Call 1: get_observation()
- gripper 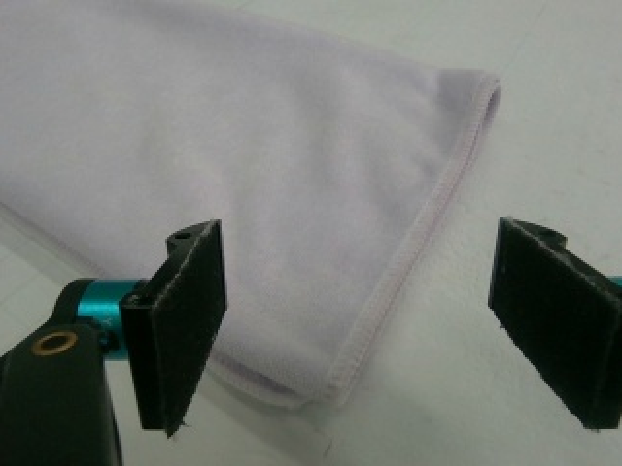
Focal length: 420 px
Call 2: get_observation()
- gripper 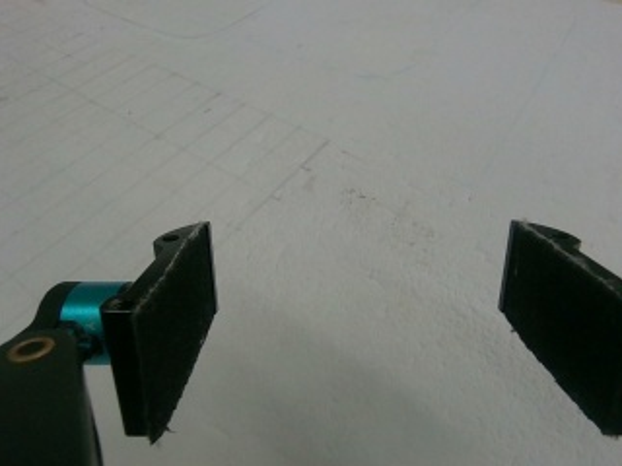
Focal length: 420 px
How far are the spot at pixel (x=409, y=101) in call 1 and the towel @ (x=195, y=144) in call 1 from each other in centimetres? 12.3 cm
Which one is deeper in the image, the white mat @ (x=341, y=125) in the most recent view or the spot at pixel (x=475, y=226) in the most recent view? The white mat @ (x=341, y=125) in the most recent view
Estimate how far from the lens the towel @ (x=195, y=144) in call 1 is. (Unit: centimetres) 22.3 cm
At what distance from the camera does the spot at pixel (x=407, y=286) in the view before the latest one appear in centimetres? 16.3 cm
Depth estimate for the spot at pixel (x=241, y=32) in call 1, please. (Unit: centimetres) 30.6 cm
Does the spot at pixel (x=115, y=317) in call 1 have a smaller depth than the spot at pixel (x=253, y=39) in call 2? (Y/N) Y
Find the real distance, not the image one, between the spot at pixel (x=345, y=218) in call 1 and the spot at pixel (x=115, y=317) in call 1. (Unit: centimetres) 12.4 cm
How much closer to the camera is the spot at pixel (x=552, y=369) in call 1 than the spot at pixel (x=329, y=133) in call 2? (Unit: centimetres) 14.3 cm
